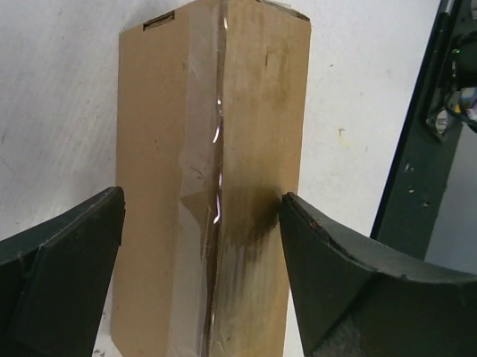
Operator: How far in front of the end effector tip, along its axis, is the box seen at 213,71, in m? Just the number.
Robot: 0.026
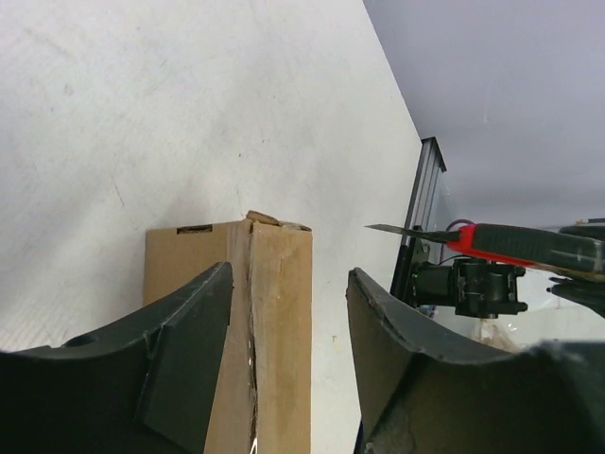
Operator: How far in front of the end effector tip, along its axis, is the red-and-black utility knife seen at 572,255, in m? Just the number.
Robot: 0.025
